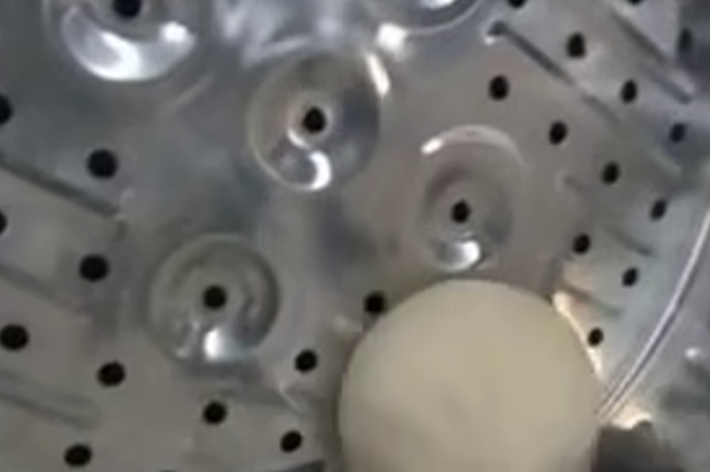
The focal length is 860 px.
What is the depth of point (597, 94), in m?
0.250
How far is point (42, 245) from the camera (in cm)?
19.3
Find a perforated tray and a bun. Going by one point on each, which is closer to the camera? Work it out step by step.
Perforated tray: at (117, 182), depth ≈ 19.6 cm
Bun: at (470, 424), depth ≈ 23.3 cm
Comparison: 19.6 < 23.3
Closer to the camera: perforated tray
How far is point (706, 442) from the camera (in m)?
0.257
